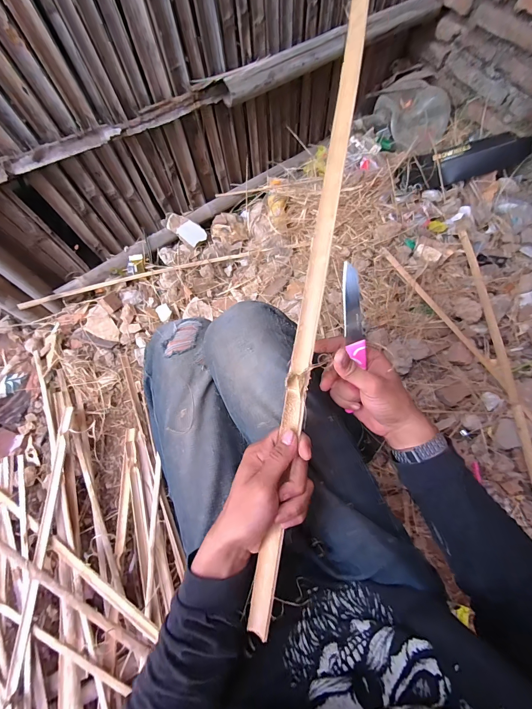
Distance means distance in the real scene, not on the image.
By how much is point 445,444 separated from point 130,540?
744 millimetres

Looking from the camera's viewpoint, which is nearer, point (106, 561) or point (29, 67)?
point (29, 67)

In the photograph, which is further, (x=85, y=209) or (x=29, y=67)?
(x=85, y=209)

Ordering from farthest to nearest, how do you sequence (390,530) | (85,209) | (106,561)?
(85,209) → (106,561) → (390,530)

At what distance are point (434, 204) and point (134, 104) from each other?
90.4 centimetres

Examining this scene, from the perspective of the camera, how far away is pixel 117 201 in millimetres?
813

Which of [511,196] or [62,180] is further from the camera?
[511,196]

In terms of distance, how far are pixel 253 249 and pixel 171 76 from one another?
17.37 inches

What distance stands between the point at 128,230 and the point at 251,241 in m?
0.366

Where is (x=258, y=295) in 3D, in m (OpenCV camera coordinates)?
(-0.022, -0.181, 0.922)

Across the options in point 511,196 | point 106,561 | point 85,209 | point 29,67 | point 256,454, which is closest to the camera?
point 256,454

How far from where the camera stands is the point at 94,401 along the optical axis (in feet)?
2.753

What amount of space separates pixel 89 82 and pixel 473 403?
1.129 m

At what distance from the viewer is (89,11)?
1.748 feet

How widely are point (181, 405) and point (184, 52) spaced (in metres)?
0.774

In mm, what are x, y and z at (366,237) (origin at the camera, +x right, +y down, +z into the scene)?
(313, -364, 930)

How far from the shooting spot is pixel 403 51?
3.383ft

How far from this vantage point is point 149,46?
2.026 ft

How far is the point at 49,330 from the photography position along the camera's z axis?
865 mm

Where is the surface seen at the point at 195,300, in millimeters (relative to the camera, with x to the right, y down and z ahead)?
(-205, -159, 890)

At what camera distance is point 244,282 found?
36.80 inches

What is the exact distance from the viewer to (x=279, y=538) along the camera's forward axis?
318mm

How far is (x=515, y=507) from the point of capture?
27.78 inches
